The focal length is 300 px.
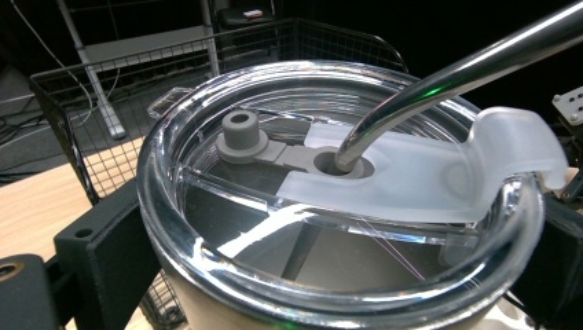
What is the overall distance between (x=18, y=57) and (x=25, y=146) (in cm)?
50.6

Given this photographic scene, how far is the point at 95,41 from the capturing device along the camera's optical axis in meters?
1.67

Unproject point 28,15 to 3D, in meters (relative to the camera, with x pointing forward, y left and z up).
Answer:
(1.497, 1.327, 0.753)

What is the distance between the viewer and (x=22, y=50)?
1615mm

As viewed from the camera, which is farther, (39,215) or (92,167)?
(92,167)

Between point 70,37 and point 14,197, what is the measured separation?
1681mm

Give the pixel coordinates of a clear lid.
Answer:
(227,206)

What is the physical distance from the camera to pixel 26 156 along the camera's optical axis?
149.9 centimetres

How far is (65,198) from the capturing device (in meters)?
0.38

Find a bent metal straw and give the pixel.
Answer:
[468,62]

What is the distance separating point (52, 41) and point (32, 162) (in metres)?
0.68

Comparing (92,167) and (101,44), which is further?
(101,44)

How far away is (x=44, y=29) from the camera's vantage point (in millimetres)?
1561

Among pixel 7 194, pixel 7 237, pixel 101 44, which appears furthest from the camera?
pixel 101 44

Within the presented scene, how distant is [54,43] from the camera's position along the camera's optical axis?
5.307ft

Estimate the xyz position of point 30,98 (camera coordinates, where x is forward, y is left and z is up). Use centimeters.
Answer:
(187.7, 165.3, 42.5)

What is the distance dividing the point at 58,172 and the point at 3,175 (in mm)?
1404

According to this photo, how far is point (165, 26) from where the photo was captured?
1841 mm

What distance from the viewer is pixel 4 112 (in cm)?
182.3
